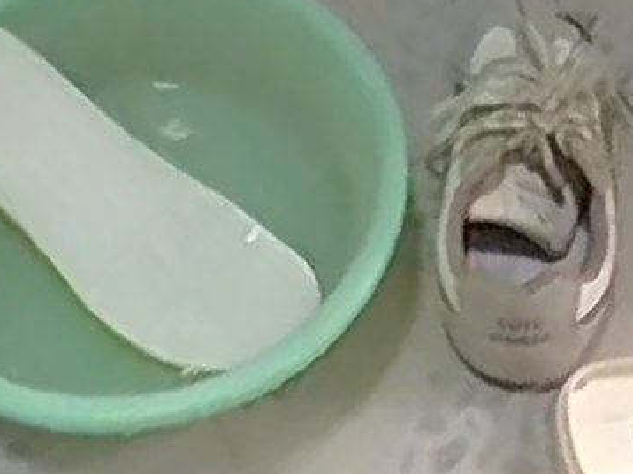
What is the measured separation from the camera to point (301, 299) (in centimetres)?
67.5

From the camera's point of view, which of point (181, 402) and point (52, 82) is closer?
point (181, 402)

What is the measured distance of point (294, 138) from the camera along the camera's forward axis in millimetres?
670

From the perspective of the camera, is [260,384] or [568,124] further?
[568,124]

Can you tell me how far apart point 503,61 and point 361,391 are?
20.4 centimetres

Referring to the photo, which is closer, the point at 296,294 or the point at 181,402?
the point at 181,402

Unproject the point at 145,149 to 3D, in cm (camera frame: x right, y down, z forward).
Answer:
(-8.7, -4.5, 66.7)

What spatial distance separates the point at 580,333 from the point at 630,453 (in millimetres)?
72

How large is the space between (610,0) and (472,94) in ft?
0.571

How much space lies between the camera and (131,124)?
665mm

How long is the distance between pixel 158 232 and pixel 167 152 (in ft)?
0.135

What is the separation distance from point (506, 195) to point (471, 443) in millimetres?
128

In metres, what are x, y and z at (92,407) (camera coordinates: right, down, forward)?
(-0.095, 0.073, 0.567)

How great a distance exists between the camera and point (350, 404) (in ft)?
2.204

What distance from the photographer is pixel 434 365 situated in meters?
0.683

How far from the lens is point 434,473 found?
654 millimetres

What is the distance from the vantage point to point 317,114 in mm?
665

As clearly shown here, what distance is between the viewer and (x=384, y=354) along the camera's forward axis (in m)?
0.686

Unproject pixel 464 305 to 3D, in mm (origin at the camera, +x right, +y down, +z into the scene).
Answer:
(74, 34, 643)

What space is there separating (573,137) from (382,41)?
0.169 meters

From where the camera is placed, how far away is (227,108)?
2.192ft
